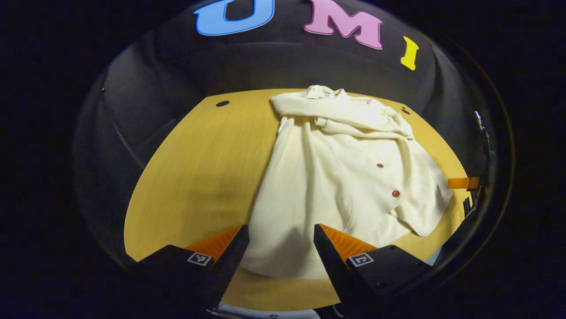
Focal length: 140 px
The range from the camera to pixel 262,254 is fourteen centimetres.
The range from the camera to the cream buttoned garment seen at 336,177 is twenty-one centimetres.
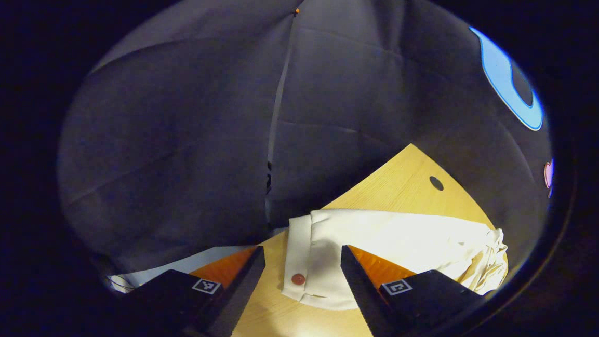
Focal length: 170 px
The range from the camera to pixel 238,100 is thirty-three centimetres.
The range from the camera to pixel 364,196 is twenty-two centimetres.
